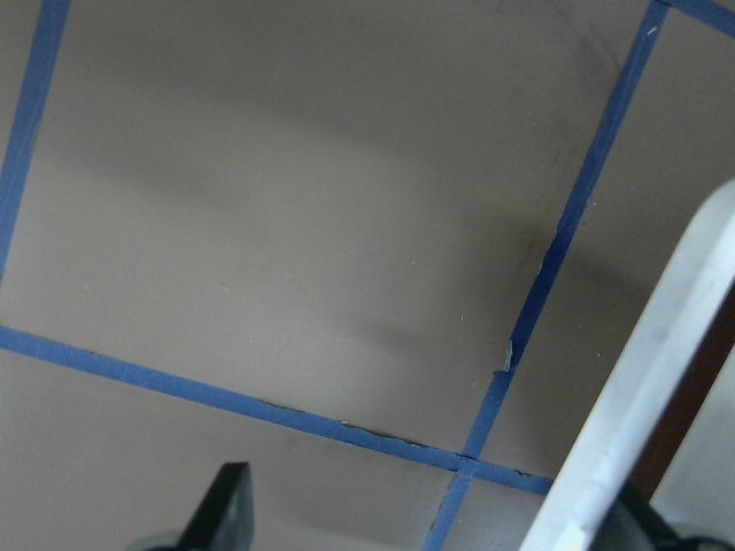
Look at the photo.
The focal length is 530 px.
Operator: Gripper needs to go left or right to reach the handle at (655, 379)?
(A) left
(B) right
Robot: (B) right
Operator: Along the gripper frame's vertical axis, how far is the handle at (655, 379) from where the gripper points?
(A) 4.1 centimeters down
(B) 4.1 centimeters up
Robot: (B) 4.1 centimeters up
